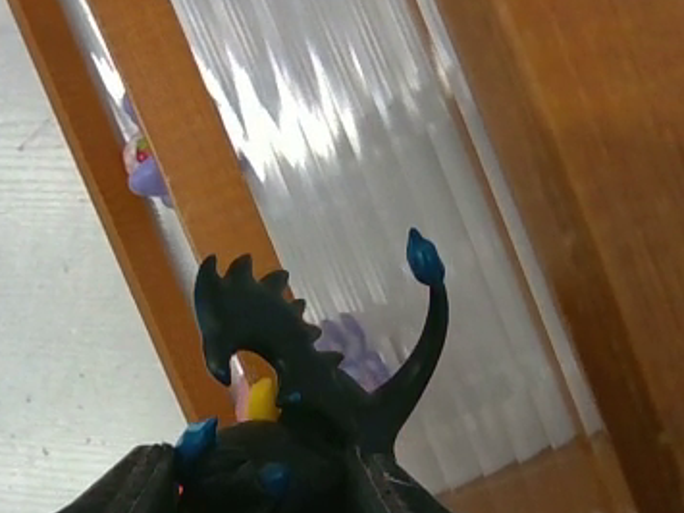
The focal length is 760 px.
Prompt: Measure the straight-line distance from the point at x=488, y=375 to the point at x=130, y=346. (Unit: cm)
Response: 16.8 cm

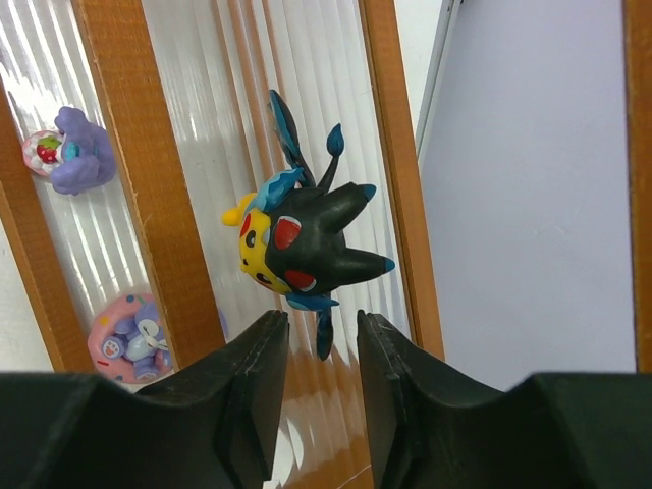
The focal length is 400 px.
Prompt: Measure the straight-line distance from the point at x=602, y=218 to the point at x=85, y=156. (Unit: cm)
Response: 38.6 cm

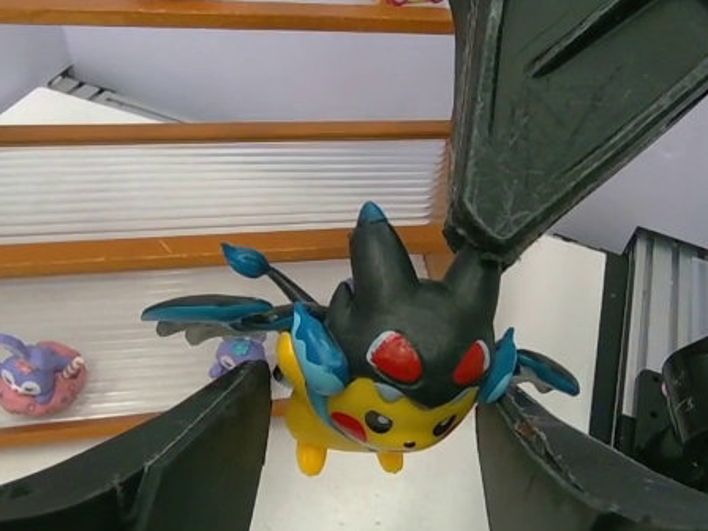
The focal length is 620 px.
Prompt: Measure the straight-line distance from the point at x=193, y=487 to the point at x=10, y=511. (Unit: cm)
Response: 3.8 cm

